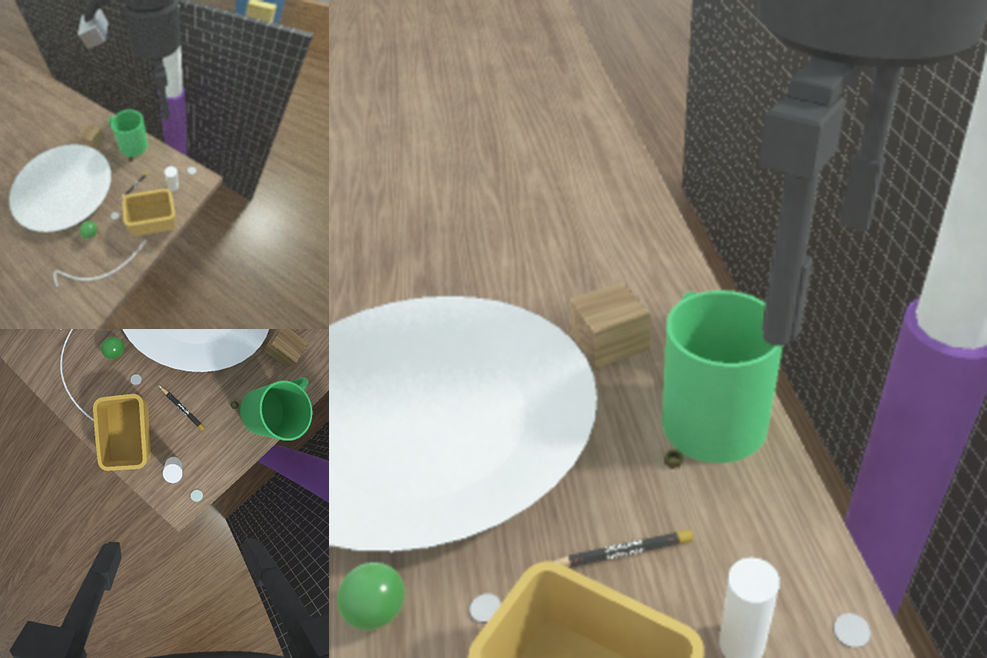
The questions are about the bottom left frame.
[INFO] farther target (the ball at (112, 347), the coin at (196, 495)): coin
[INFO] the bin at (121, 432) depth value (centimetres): 39.7
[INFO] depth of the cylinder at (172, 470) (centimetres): 34.5
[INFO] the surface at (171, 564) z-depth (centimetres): 121.1
